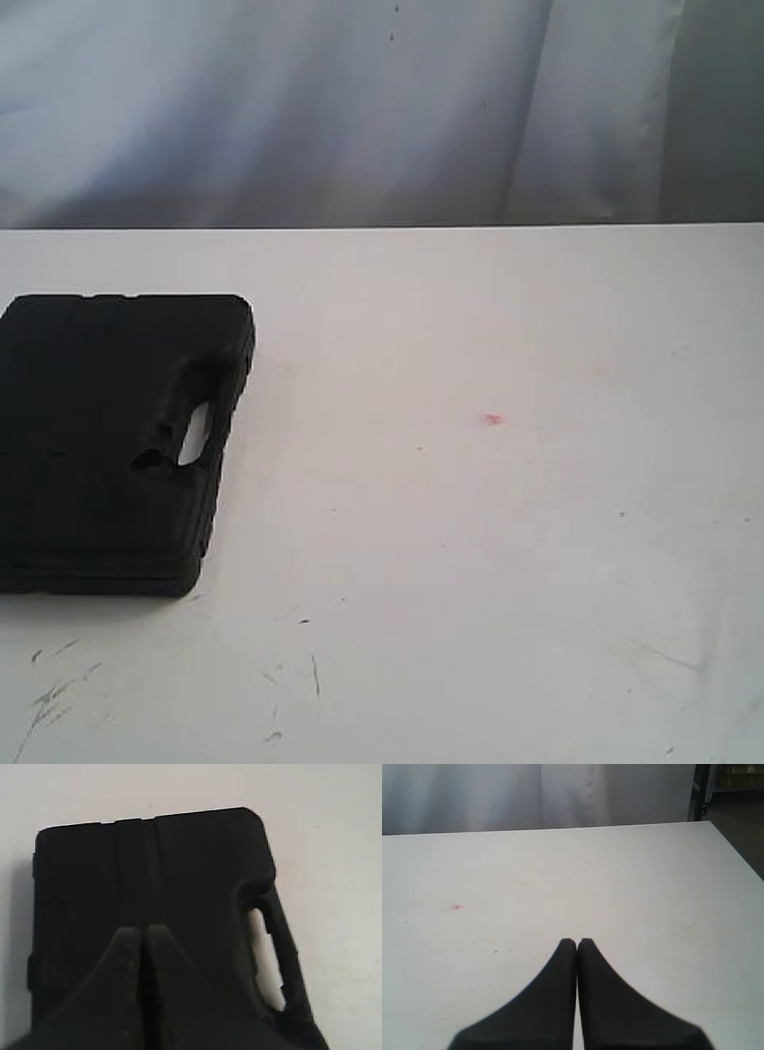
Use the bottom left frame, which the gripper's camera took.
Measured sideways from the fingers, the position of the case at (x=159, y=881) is 16 mm to the right.
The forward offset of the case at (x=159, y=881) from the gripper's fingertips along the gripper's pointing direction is 258 mm.
